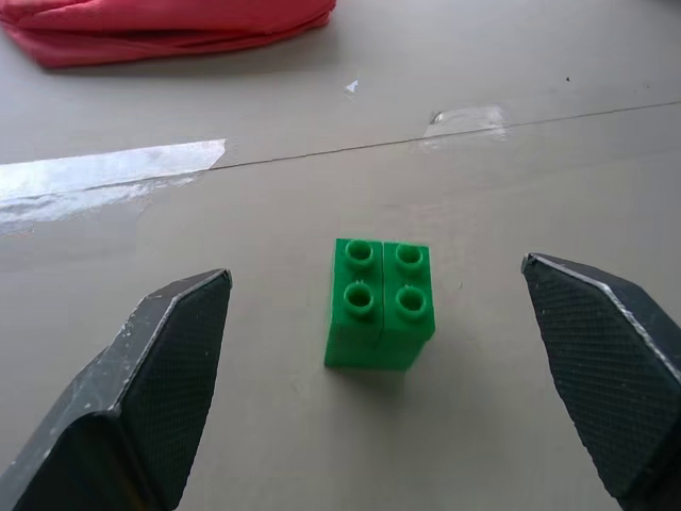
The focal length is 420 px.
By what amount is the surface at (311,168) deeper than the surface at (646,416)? 14.0 centimetres
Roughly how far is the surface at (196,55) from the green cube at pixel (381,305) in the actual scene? 19.5 centimetres
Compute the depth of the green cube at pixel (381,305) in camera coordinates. 12.4 centimetres
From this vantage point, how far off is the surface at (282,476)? 12.3 centimetres
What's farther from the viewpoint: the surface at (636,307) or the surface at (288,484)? the surface at (288,484)
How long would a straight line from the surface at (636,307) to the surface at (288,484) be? 10.2 centimetres
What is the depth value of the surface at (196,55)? 23.6 centimetres
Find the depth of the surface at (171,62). 23.2 centimetres
